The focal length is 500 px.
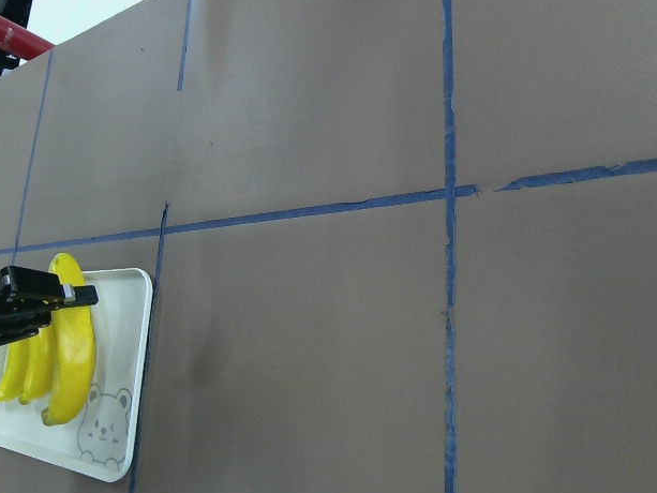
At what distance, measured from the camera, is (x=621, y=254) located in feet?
1.200

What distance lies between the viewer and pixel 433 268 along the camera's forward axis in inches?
17.54

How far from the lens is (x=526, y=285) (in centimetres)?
39.9

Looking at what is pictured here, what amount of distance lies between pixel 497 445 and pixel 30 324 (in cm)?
47.1

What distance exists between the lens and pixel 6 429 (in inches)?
30.83

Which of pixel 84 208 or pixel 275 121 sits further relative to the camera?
pixel 84 208

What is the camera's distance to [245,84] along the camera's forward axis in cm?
63.4

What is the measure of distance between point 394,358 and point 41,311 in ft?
1.212

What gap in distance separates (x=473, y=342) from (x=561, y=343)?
0.068 metres

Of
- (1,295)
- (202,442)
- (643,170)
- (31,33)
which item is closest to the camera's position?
(643,170)

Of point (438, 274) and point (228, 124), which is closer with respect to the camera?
point (438, 274)

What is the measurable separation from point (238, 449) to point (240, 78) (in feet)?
1.469

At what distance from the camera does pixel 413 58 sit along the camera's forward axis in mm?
500

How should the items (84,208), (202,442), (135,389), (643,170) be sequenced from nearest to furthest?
1. (643,170)
2. (202,442)
3. (135,389)
4. (84,208)

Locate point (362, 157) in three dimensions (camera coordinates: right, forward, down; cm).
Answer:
(3.6, 51.1, -9.3)

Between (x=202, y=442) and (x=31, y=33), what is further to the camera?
(x=31, y=33)

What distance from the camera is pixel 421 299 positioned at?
0.446m

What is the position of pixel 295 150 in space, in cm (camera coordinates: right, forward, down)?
(-3.8, 56.5, -11.0)

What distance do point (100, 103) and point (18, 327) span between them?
45.4cm

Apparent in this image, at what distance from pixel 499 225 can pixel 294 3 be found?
1.285ft

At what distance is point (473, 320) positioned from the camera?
0.417m

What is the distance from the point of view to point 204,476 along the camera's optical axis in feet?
1.795

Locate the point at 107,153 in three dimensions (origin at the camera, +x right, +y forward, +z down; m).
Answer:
(-0.348, 0.783, -0.146)
